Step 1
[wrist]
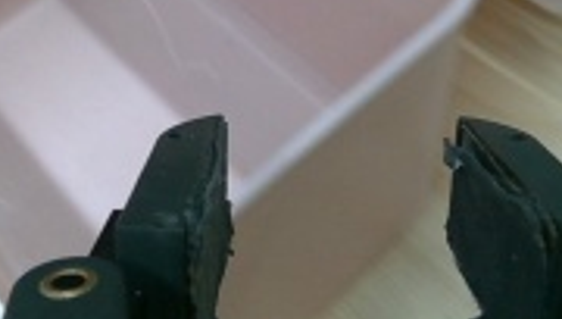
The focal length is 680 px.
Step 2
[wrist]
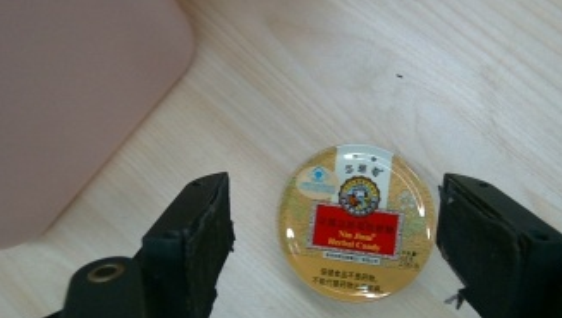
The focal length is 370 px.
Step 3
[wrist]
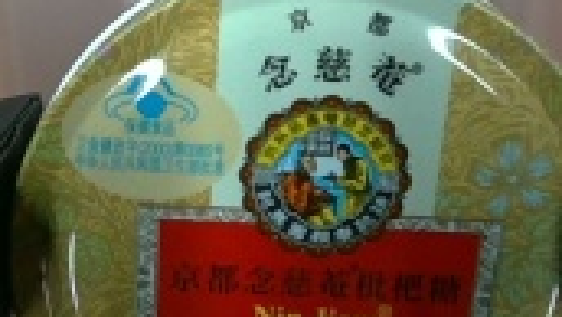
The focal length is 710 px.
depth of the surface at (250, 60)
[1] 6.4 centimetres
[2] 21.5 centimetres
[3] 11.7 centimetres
[1]

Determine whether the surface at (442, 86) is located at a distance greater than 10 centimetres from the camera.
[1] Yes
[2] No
[2]

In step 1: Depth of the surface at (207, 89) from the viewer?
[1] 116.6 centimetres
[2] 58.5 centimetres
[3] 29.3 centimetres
[3]

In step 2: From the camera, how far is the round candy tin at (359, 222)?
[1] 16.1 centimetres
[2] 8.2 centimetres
[1]

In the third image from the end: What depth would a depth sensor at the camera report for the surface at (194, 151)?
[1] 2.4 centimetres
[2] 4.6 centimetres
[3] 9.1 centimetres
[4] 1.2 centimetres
[3]

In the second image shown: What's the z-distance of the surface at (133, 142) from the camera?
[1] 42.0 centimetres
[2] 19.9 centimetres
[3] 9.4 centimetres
[2]

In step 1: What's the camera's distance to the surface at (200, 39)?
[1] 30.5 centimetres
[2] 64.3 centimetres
[1]

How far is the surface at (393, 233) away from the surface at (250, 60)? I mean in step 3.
2.1 centimetres

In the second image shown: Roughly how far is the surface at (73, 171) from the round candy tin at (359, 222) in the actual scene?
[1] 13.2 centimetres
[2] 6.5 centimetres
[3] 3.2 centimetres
[1]

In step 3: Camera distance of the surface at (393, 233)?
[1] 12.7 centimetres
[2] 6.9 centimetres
[2]

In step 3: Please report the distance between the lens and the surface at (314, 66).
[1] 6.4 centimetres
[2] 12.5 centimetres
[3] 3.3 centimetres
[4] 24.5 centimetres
[1]

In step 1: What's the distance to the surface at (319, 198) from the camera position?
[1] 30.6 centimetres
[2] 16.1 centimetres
[2]

